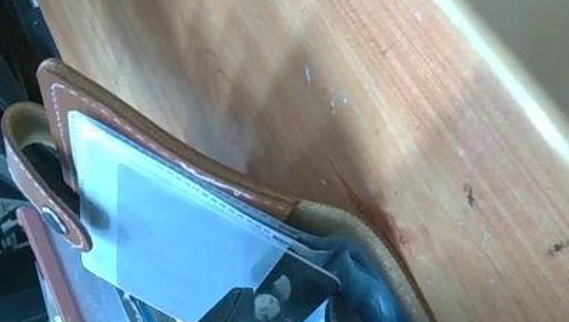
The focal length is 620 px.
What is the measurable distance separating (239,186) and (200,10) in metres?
0.07

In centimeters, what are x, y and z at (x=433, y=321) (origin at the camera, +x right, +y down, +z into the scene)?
(3.0, 3.2, 12.0)

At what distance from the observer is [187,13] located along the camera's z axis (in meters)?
0.19

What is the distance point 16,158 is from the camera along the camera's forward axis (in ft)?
0.52

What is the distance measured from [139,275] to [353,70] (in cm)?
8.5

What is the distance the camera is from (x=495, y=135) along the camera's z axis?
0.309 feet

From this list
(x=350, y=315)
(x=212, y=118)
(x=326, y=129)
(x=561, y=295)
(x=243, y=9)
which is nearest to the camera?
(x=561, y=295)

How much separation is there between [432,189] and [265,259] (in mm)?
43

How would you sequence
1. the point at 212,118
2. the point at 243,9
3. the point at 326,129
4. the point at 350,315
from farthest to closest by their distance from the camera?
the point at 212,118 → the point at 243,9 → the point at 326,129 → the point at 350,315

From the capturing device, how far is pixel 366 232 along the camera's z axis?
127mm

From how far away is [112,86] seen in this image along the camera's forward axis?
30.3 cm

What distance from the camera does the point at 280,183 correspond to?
166 mm

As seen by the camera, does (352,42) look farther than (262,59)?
No

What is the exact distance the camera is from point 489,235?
101 millimetres

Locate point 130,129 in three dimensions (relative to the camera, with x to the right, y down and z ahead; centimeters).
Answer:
(-3.1, -0.6, 12.8)

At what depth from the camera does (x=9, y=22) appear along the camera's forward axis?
22.8 cm

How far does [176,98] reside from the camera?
0.729 feet

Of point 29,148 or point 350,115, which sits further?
point 29,148

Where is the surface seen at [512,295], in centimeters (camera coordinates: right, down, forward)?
(3.8, 2.2, 9.9)

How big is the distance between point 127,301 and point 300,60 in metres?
0.30

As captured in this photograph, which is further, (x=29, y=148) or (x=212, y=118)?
(x=212, y=118)
